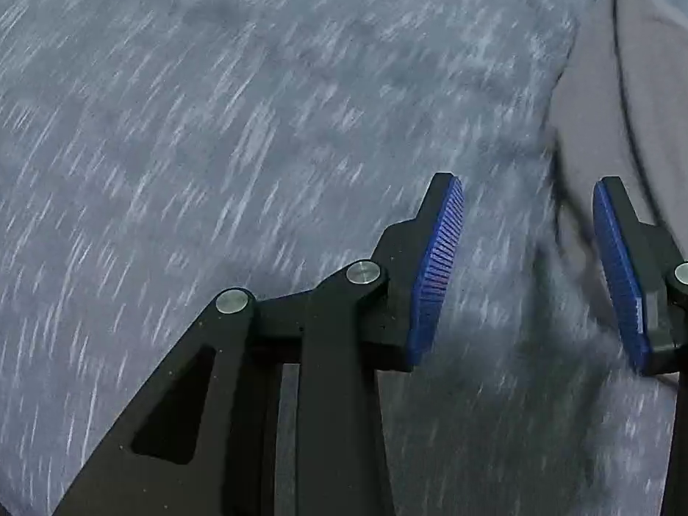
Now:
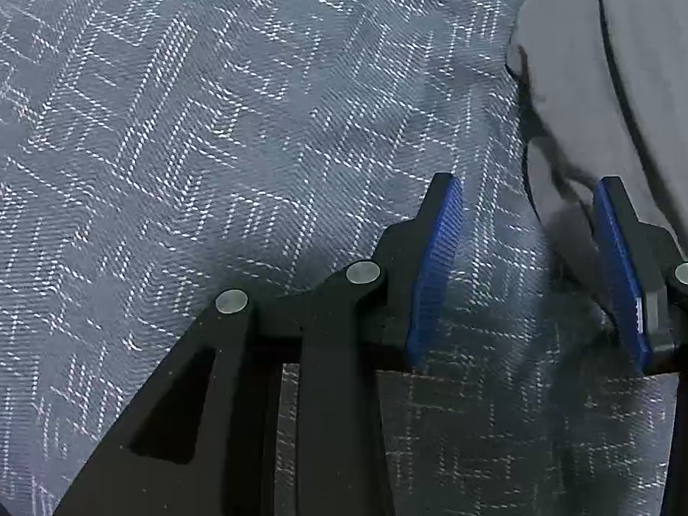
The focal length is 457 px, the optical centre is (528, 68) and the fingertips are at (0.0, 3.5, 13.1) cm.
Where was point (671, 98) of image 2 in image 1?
[683, 169]
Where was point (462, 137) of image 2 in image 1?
[506, 206]
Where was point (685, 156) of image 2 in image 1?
out of view
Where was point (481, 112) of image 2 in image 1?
[521, 184]
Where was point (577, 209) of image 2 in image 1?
[594, 258]
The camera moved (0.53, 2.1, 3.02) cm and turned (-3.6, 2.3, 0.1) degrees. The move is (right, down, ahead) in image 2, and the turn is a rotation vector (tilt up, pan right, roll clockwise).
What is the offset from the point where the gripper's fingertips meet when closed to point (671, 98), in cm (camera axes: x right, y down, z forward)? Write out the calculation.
In image 1: (683, 169)
Lens distortion: too large to triangulate
Estimated depth ≈ 19.1 cm
Right of the camera ≈ 6.2 cm
Down from the camera ≈ 1.3 cm
From the fingertips = (right, down, depth) − fingertips = (6.2, 1.3, 19.1) − (0.0, 3.5, 13.1) = (6.2, -2.2, 6.0) cm
Is that point where the fingertips would close? no
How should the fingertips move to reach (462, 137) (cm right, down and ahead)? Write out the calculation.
In image 1: (506, 206)
Lens distortion: too large to triangulate
Estimated depth ≈ 14.2 cm
Right of the camera = (x − centre x) × depth / focal length = (462 − 528) × 14.2 / 457 = -2.1 cm
Down from the camera = (y − centre y) × depth / focal length = (137 − 68) × 14.2 / 457 = 2.1 cm
From the fingertips = (right, down, depth) − fingertips = (-2.1, 2.1, 14.2) − (0.0, 3.5, 13.1) = (-2.1, -1.4, 1.1) cm
Is that point where the fingertips would close? maybe
